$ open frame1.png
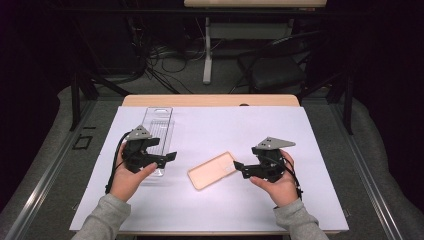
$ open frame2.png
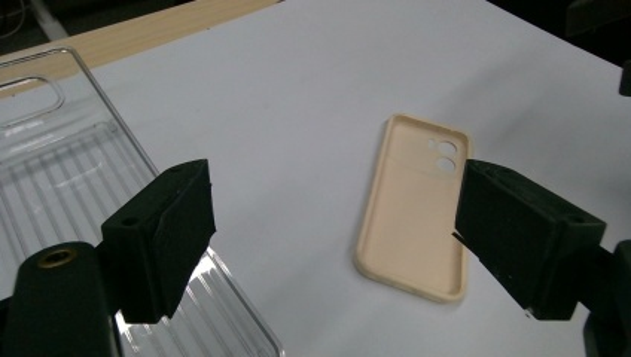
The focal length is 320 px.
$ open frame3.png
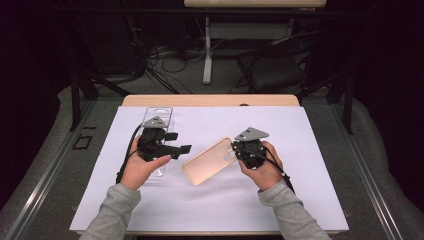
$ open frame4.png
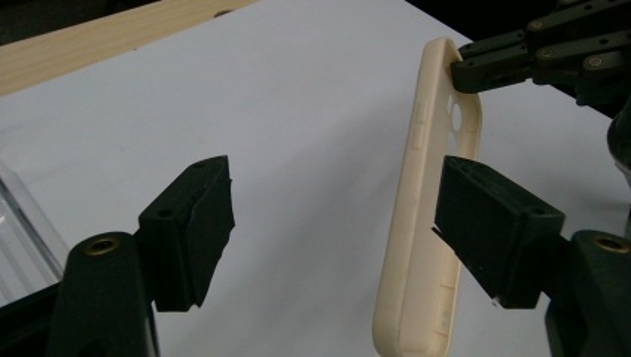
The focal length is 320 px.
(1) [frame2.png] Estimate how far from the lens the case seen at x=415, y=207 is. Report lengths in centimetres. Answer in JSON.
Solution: {"estimate_cm": 26.8}
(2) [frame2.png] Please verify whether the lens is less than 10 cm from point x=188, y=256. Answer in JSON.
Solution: {"estimate": true}
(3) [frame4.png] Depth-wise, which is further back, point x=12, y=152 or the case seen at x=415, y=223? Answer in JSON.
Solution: {"estimate": "point x=12, y=152"}
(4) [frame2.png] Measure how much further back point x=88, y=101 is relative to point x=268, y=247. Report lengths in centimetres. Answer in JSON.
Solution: {"estimate_cm": 5.9}
